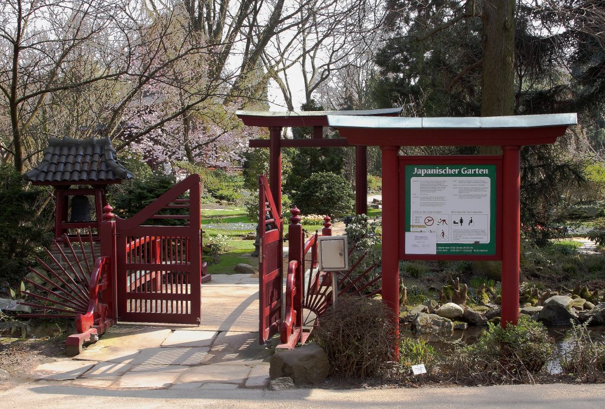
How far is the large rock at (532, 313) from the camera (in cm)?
896.1
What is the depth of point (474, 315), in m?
8.836
